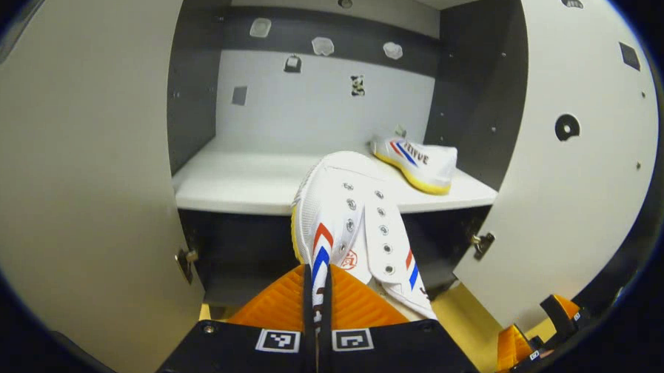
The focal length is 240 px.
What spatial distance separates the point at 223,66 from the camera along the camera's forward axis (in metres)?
0.366

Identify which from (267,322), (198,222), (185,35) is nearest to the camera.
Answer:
(267,322)

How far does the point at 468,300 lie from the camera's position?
0.450 meters

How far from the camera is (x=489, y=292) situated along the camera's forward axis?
296 millimetres

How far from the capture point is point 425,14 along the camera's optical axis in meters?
0.374

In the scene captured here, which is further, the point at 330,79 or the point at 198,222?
the point at 330,79

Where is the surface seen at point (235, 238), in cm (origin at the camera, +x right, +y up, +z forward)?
(-18.0, -11.7, 41.5)

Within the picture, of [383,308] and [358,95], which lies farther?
[358,95]

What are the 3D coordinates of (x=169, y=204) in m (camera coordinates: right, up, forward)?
(-0.162, -0.025, 0.197)

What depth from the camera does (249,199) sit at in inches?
9.18

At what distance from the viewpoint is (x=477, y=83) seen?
0.348 meters

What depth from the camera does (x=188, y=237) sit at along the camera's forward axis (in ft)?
0.829

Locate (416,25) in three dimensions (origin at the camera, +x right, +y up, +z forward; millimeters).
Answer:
(200, 400, 388)

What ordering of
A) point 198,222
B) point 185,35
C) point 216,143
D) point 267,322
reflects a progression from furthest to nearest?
1. point 216,143
2. point 198,222
3. point 185,35
4. point 267,322

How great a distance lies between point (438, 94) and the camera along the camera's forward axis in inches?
18.48

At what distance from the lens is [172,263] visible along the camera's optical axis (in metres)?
0.196

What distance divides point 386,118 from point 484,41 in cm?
29.6

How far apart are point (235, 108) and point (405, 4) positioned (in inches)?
18.28

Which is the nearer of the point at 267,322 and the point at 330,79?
the point at 267,322

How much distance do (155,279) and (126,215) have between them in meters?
0.081

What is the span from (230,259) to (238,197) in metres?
0.201

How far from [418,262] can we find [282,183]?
1.039 ft

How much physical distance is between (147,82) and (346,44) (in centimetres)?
39.6
